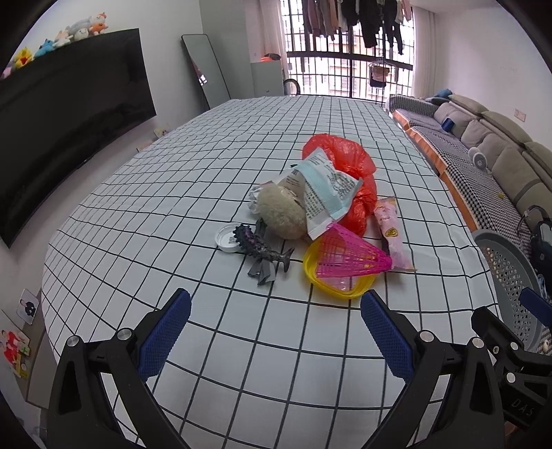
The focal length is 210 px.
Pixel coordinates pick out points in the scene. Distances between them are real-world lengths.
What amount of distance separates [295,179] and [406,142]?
433 millimetres

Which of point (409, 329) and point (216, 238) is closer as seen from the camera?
point (409, 329)

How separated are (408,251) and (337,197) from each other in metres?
0.12

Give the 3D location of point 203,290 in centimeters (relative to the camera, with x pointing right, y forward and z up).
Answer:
(-7.7, 20.7, -6.2)

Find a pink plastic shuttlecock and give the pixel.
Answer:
[351,255]

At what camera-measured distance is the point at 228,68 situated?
177.7 cm

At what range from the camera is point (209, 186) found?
1.138 feet

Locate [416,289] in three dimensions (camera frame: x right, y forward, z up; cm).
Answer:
(14.8, 18.2, -6.2)

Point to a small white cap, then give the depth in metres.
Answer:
(226, 237), 0.258 metres

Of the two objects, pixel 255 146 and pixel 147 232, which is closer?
pixel 147 232

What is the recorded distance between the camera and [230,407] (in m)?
0.12

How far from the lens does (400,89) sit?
106.39 inches

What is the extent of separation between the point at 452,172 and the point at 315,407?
1.39m

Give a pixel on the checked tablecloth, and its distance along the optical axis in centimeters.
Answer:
(145, 214), 31.2 centimeters

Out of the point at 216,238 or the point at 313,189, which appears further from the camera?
the point at 216,238

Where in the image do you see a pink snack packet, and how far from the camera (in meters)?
[391,231], 0.199 meters

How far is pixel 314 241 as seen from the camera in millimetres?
213

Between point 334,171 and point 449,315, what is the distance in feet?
0.65

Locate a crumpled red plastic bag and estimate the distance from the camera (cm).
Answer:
[345,152], 23.8 cm

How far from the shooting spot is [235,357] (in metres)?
0.16

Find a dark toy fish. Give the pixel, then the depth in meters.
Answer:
(262, 249), 0.211 meters

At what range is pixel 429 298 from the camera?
17.2cm

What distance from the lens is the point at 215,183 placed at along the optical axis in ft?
1.16
